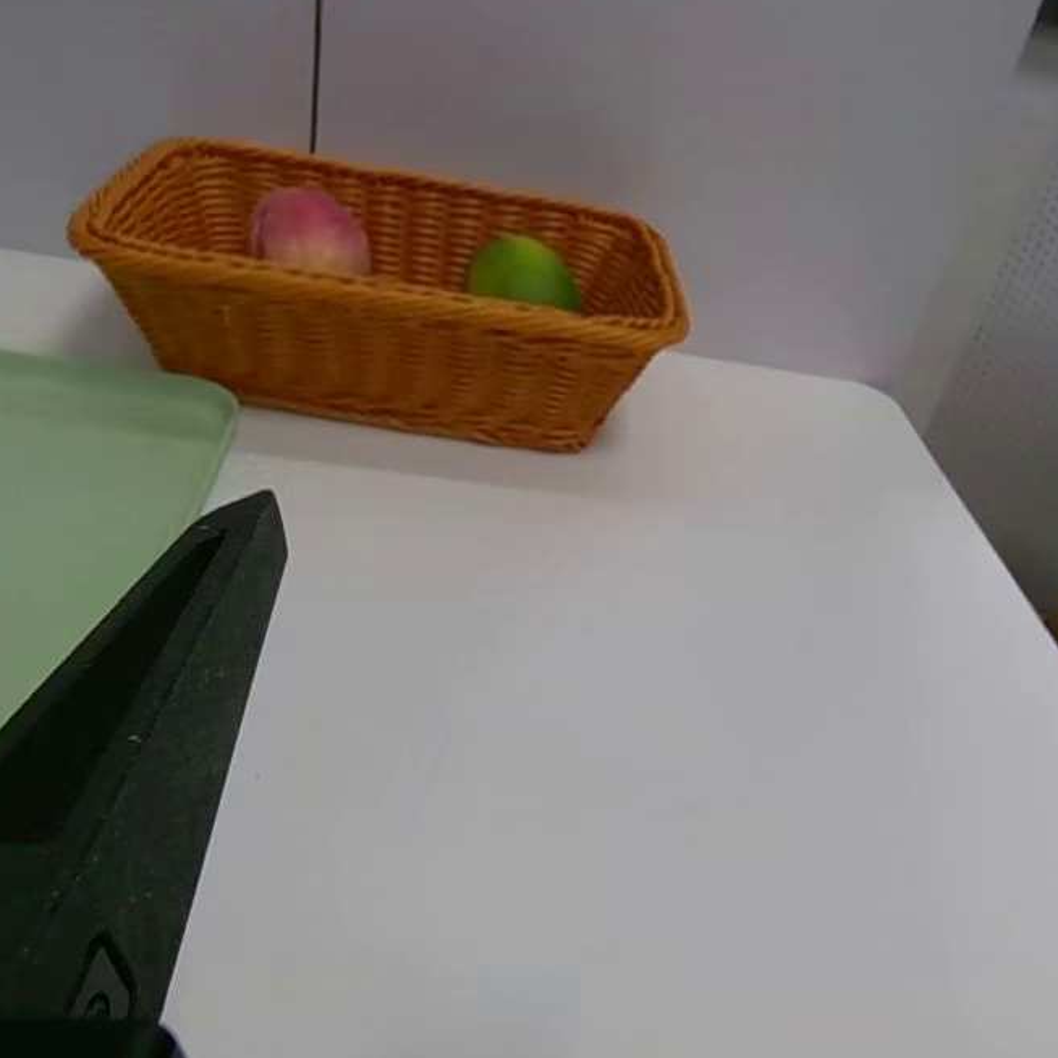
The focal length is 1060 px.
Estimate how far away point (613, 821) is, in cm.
35.8
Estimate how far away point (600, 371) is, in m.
0.514
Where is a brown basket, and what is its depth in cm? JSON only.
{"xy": [382, 350], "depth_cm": 50.8}
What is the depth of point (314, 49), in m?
0.592
